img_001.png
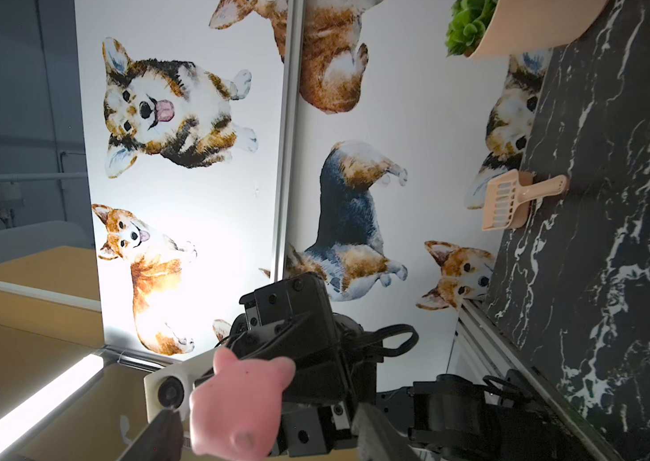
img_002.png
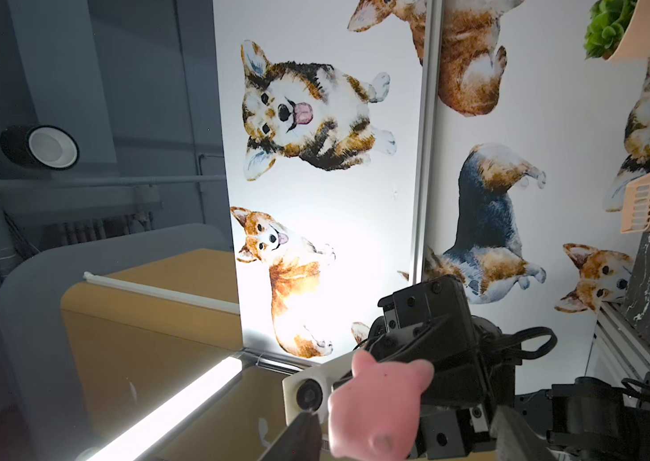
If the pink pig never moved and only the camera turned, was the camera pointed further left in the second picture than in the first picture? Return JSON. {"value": "yes"}
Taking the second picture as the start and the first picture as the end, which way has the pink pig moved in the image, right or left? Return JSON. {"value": "left"}
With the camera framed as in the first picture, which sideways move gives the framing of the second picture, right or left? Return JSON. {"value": "left"}
